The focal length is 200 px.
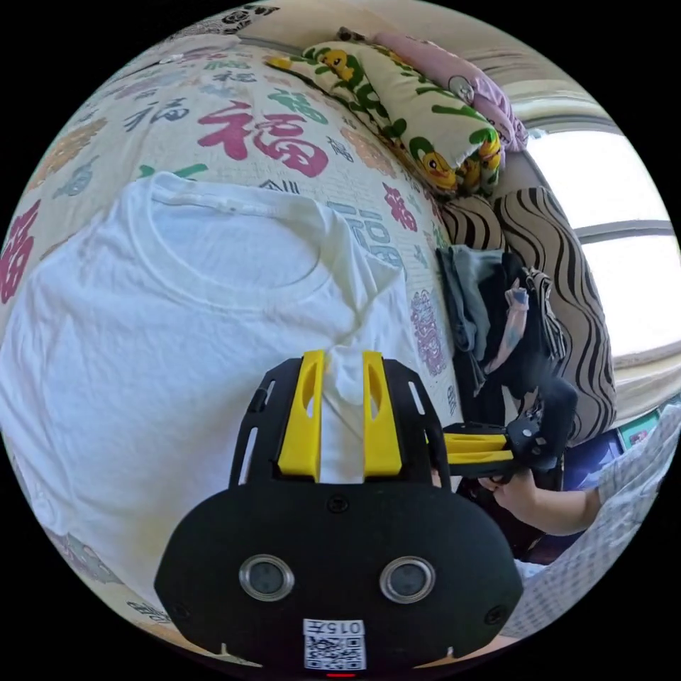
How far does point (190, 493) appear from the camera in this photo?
9.0 centimetres

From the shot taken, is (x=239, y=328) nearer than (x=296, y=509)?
No

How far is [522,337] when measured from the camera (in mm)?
351

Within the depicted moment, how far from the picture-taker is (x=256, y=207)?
144 mm

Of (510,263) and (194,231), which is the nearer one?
(194,231)

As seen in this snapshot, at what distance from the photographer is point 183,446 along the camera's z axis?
95 mm

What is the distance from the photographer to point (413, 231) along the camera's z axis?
0.350m

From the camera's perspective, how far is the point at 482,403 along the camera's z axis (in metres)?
0.437

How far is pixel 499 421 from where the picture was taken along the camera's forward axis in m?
0.466

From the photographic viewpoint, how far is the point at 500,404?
47.2 centimetres

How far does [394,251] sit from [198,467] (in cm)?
34.3

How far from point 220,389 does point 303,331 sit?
0.261ft

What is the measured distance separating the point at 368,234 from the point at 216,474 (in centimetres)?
30.4

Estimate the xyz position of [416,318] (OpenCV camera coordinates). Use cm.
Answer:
(11.2, -4.6, 29.0)

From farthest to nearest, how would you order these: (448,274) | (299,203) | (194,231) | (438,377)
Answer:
(448,274), (438,377), (299,203), (194,231)

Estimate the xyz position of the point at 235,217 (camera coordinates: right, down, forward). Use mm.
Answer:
(-91, -110, 132)

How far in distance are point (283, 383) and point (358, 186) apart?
1.048 feet
